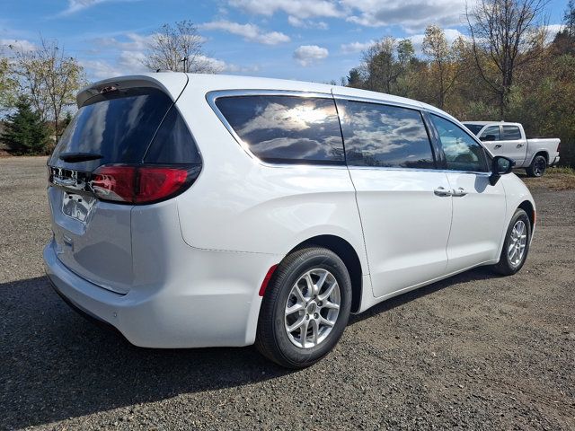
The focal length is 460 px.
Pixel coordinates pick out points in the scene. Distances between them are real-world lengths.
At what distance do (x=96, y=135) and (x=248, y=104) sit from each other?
946 millimetres

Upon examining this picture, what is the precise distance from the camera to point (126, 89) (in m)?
2.80

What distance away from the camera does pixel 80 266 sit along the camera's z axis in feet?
9.14

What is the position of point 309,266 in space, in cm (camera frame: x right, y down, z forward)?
(14, 31, 281)

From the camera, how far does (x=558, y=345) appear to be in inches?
132

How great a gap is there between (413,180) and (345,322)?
1.26 m

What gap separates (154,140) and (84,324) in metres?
1.83

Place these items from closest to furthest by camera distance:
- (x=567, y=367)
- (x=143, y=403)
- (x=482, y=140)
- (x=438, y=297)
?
1. (x=143, y=403)
2. (x=567, y=367)
3. (x=438, y=297)
4. (x=482, y=140)

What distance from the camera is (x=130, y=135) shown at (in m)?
2.54

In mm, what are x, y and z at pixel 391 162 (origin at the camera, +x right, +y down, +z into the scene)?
(799, -405, 3514)

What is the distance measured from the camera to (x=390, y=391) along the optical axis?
2.70m

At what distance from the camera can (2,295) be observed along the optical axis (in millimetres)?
4137

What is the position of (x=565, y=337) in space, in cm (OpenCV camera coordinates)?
(213, 93, 349)

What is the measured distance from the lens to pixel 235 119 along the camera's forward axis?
8.76ft

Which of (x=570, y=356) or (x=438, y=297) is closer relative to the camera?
(x=570, y=356)

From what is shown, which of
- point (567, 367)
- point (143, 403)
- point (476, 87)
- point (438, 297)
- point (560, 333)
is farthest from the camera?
point (476, 87)

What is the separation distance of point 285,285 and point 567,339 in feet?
7.60

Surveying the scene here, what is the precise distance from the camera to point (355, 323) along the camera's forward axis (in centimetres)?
369

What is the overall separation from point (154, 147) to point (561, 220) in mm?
8396

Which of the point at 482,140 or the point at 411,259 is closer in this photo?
the point at 411,259

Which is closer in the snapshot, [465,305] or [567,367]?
[567,367]

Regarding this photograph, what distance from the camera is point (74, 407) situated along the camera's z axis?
2.48 metres

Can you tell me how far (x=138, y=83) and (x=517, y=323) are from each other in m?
3.41
